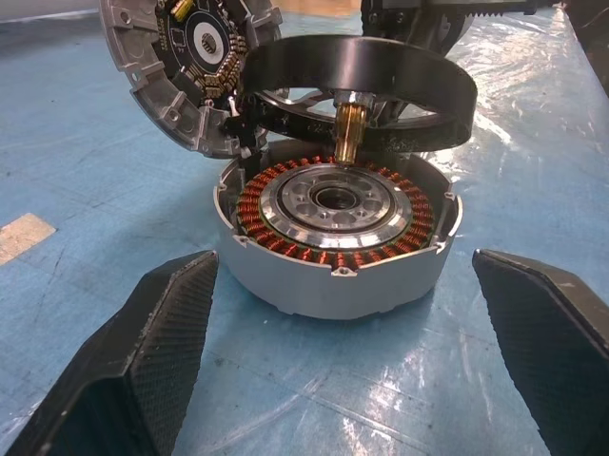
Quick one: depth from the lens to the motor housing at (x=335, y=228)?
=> 13.2 centimeters
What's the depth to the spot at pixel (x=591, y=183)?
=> 21.8 centimeters
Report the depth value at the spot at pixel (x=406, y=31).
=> 17.6 centimeters
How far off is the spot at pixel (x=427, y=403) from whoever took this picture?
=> 11.8 centimeters
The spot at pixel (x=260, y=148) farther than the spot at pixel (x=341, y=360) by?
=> 3.8 centimeters
